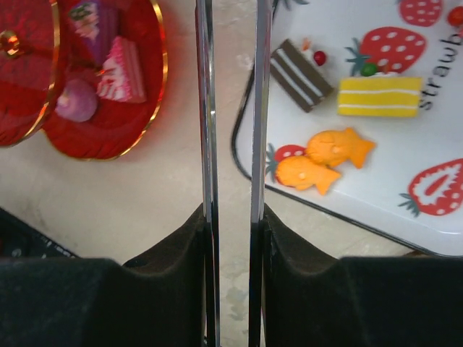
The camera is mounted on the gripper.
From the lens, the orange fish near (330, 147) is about 26.8 cm away.
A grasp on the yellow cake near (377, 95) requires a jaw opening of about 3.3 cm.
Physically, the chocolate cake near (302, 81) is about 6.4 cm in length.
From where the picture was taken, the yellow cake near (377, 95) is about 24.2 cm away.
